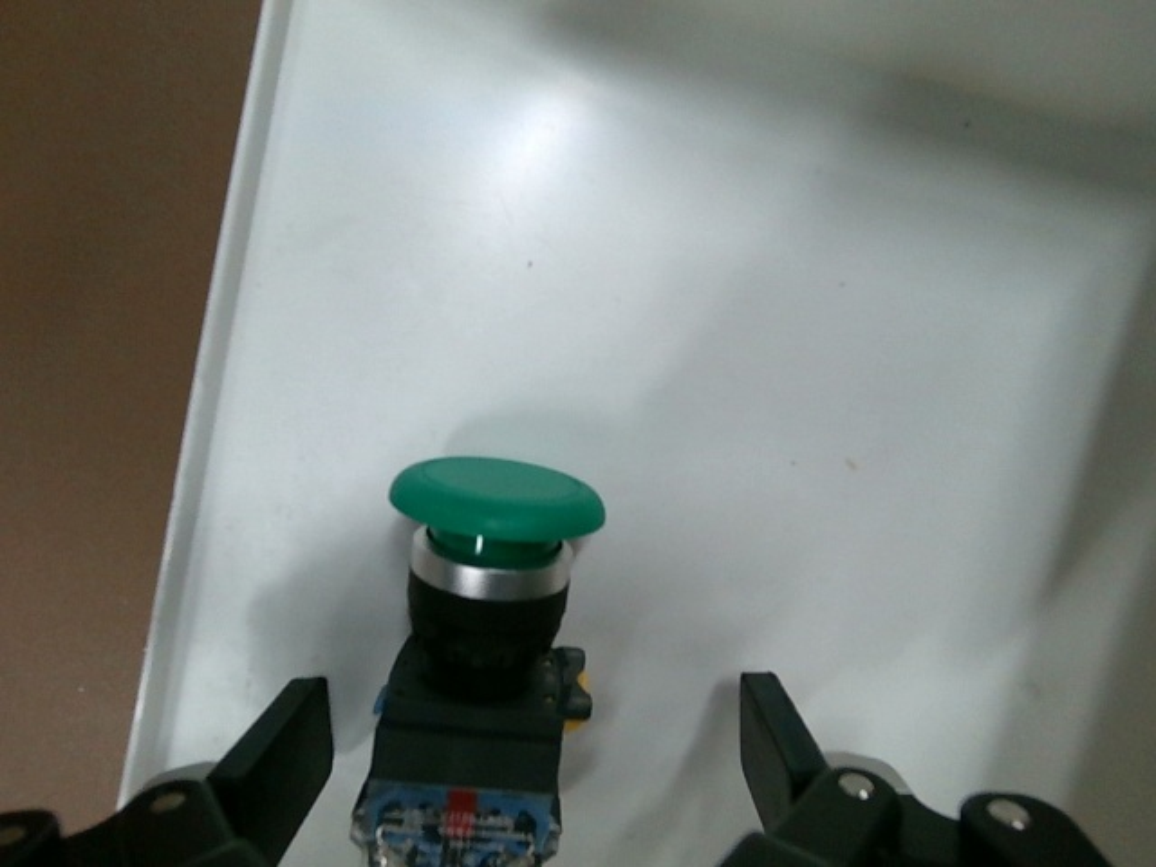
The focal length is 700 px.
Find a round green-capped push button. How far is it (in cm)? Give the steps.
Location: (475, 501)
Edge pixels: (390, 490), (600, 525)
Apparent size = √((600 - 390)² + (525 - 490)²) = 213 px
Physical size ≈ 3.6 cm
Depth = focal length · physical size / apparent size = 700 · 3.6 / 213 = 11.8 cm
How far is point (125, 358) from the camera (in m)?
0.214
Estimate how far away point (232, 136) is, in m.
0.209
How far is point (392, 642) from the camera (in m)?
0.148
